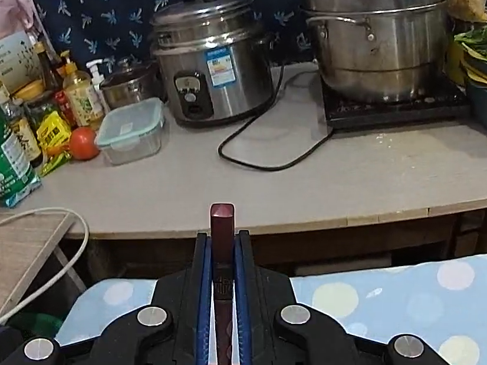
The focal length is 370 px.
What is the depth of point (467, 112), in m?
0.565
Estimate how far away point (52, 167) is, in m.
0.815
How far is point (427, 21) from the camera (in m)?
0.519
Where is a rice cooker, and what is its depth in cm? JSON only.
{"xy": [210, 45], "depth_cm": 69.5}
